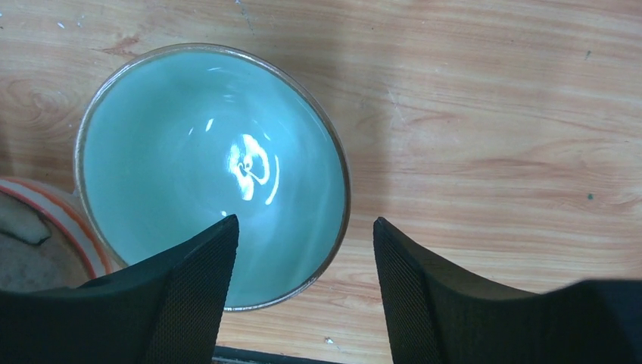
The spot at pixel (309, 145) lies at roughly 14.2 cm from the camera.
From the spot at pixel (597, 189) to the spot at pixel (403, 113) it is 12.5 cm.
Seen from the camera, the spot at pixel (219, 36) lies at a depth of 17.8 cm.
